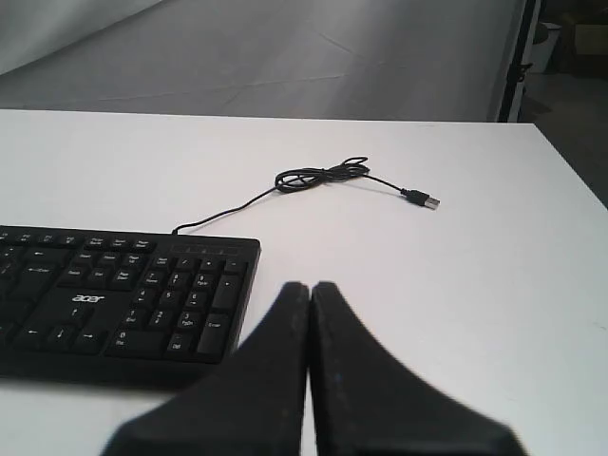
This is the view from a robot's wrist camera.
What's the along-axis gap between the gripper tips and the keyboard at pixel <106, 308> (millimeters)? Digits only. 189
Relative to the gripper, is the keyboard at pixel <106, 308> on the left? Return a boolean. True
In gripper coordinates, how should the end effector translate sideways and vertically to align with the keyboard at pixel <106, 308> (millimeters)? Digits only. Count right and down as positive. -139, 109
